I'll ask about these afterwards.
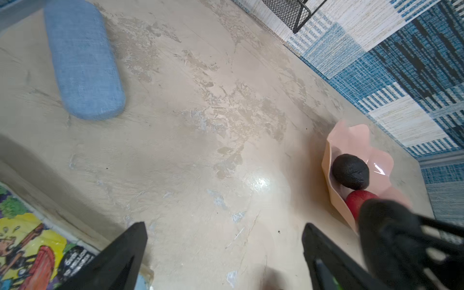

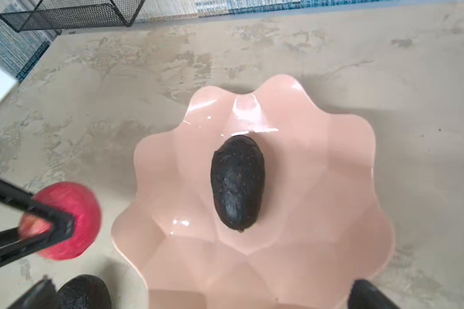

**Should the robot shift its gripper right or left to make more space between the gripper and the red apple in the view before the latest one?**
Left.

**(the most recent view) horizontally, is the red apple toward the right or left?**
Left.

